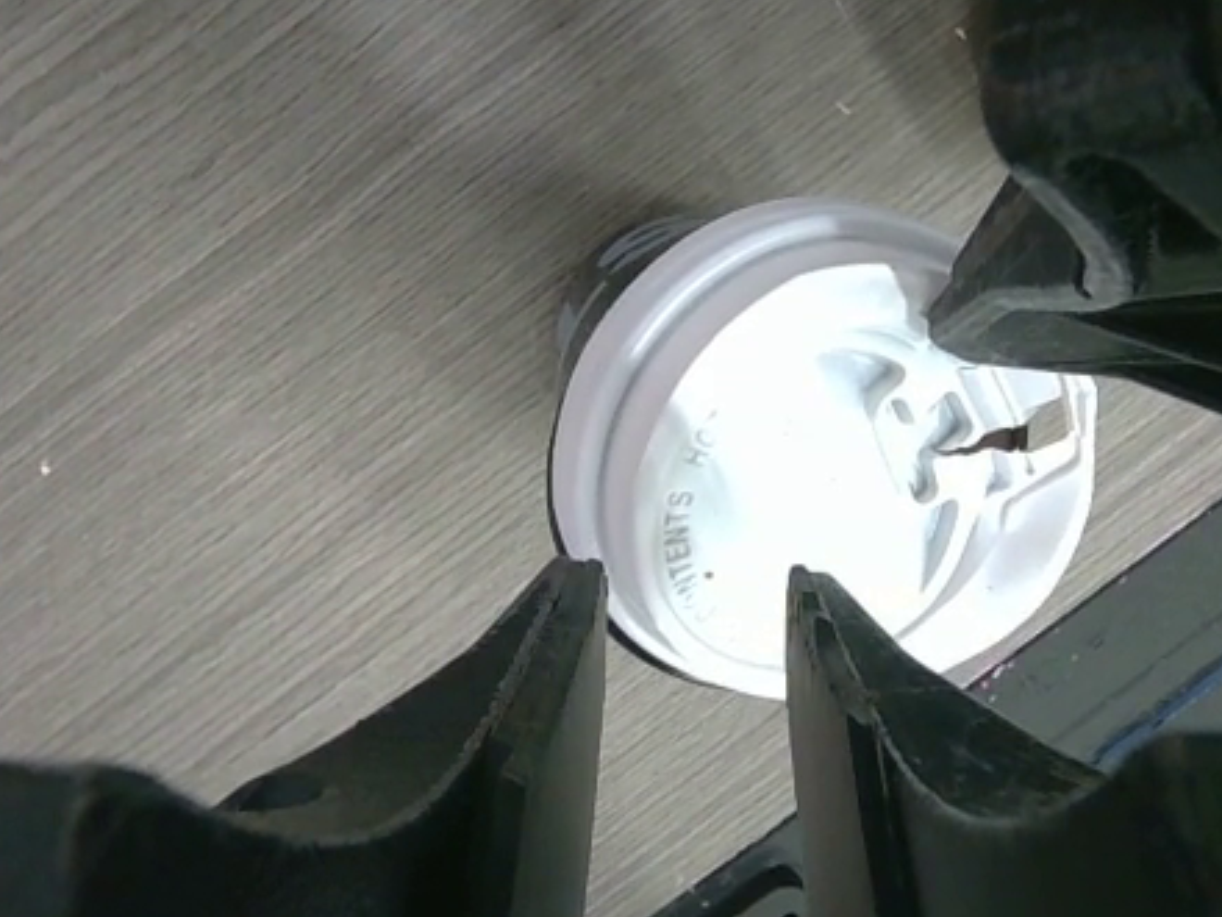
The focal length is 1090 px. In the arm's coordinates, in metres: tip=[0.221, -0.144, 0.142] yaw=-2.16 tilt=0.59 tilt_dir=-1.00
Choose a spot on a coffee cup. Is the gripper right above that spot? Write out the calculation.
Coffee cup: at (770, 479)
Going straight down, the gripper lands at: (664, 543)
Error right in the picture ≈ 0.018 m
Error up in the picture ≈ 0.007 m
Picture right, in the arm's axes = (cos(yaw), sin(yaw)) = (cos(-2.16), sin(-2.16)) = (-0.556, -0.831)
Picture up, in the arm's axes = (-sin(yaw), cos(yaw)) = (0.831, -0.556)
Move = error right · picture right + error up · picture up = 0.018 · (-0.556, -0.831) + 0.007 · (0.831, -0.556) = (-0.004, -0.019) m
Goal = tip + move = (0.221, -0.144) + (-0.004, -0.019) = (0.217, -0.163) m
Length of the move = √((-0.004)² + (-0.019)²) = 0.019 m
Lined up (within 0.02 m)? 0.019 < 0.02, so yes
